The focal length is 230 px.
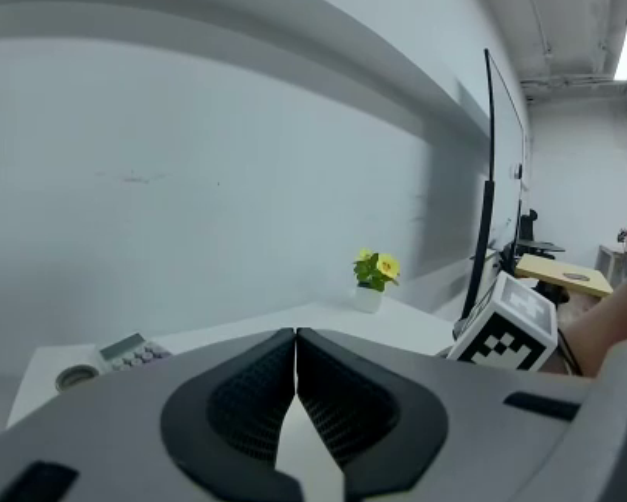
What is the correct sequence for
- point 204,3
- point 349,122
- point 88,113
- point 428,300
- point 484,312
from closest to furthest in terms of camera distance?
point 484,312, point 88,113, point 204,3, point 349,122, point 428,300

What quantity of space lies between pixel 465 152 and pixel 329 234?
48.66 inches

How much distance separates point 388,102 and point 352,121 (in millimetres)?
229

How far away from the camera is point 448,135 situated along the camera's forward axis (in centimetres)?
109.9

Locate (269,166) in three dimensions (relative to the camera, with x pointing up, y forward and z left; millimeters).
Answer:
(211, 545, 109)

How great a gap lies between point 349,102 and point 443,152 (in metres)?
0.733

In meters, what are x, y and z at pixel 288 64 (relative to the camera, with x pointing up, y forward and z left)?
(0.492, 0.492, 0.060)

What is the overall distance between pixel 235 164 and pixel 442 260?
129.9 centimetres

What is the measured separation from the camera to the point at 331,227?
72.1 centimetres

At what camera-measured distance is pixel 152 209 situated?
41.2 cm

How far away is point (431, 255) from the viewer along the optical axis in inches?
47.75

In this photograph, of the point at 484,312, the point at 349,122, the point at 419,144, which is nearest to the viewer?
the point at 484,312

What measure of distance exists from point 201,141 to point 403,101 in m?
0.819

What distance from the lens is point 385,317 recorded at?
0.572 meters

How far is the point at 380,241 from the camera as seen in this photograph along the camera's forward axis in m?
0.896

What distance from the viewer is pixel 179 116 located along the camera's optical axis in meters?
0.389

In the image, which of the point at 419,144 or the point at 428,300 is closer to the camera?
the point at 419,144

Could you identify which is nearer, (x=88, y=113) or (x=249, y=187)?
(x=88, y=113)

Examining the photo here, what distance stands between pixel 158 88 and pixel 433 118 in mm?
1162

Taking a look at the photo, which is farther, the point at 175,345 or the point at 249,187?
the point at 249,187

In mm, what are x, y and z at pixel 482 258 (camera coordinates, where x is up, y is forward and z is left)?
(-50, 829, -663)

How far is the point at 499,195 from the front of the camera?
880mm

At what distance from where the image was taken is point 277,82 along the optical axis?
0.491 m
